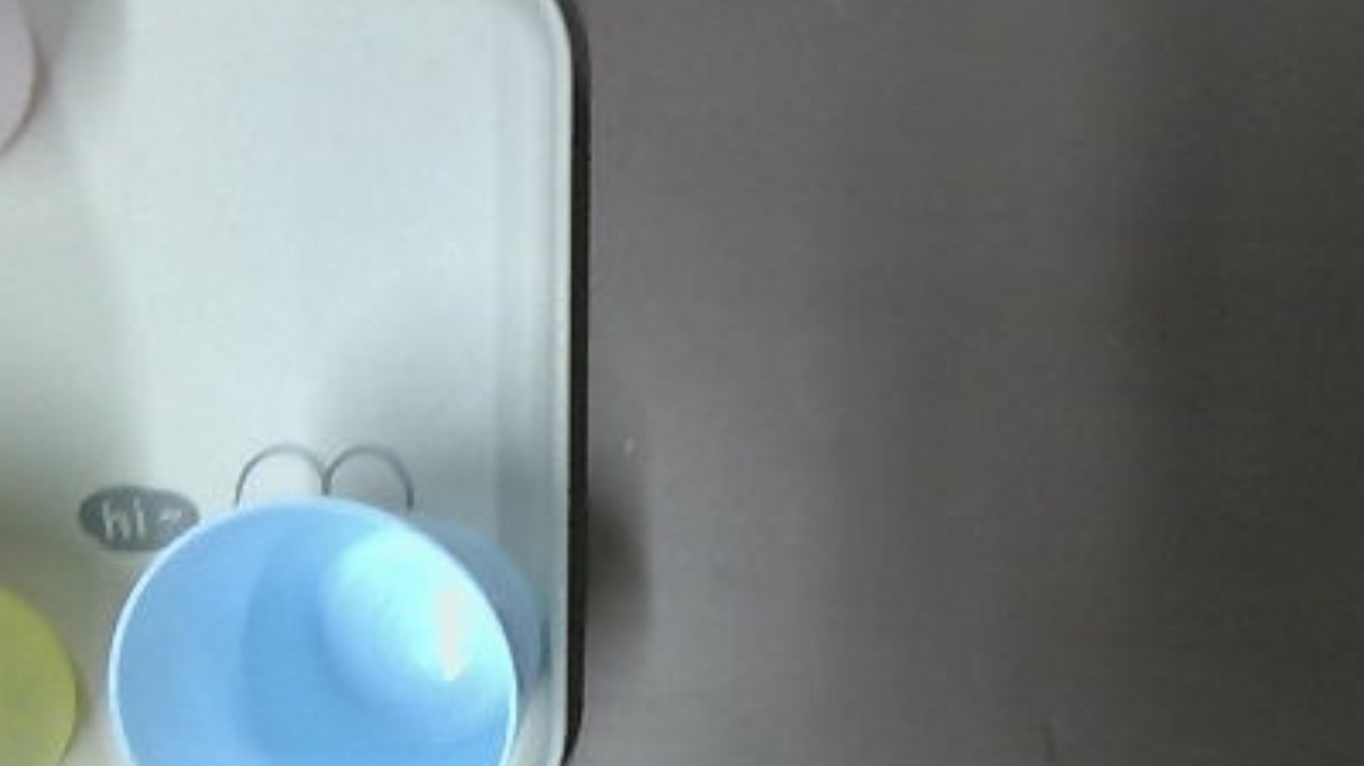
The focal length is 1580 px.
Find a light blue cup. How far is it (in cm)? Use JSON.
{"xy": [326, 661], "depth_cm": 37.0}
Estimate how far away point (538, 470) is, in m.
0.370
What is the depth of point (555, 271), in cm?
36.2
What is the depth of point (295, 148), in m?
0.357
